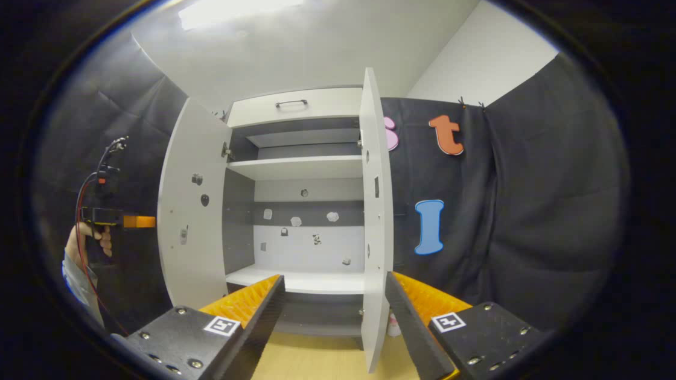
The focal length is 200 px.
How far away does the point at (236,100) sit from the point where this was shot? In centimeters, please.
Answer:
Approx. 53.8 cm
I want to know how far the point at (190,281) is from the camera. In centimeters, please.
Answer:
Approx. 26.2 cm
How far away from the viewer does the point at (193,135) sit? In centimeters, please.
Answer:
Approx. 30.8 cm
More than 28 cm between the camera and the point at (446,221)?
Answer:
Yes
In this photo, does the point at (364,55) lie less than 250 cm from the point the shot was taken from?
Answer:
Yes
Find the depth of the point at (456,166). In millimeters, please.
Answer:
Approx. 588 mm
